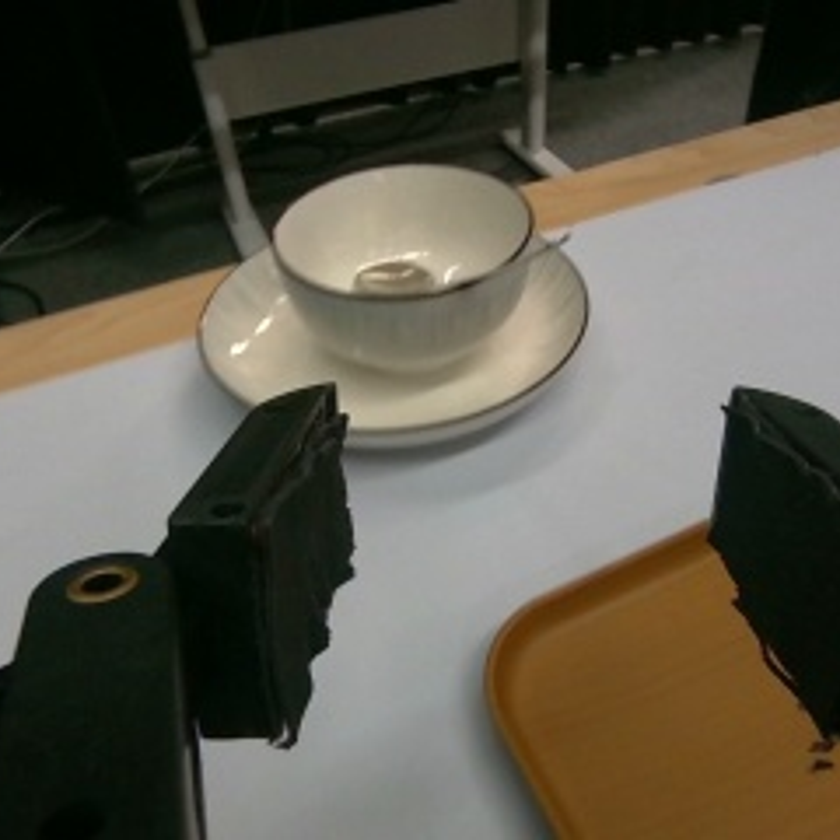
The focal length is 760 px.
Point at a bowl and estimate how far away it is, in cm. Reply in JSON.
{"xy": [404, 246], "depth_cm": 37.8}
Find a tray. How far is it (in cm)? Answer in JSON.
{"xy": [659, 736], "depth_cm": 23.1}
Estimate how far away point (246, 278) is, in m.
0.383
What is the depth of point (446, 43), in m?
1.699
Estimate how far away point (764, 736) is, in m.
0.230
